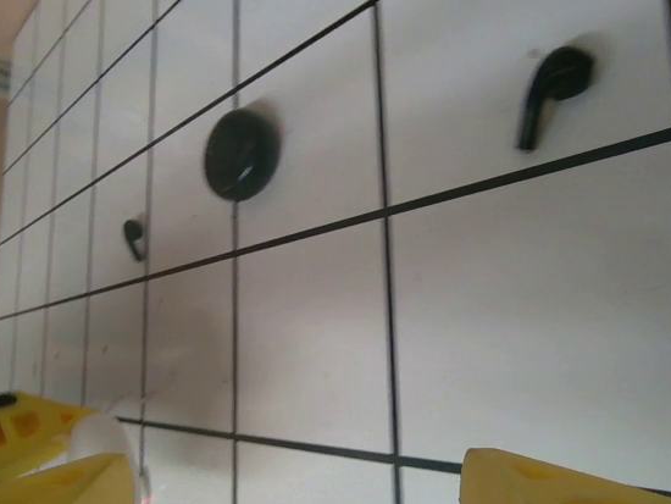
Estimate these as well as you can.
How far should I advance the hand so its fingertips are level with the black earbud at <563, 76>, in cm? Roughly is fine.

10 centimetres

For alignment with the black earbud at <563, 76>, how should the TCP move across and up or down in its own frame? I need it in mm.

85 millimetres to the right, 68 millimetres up

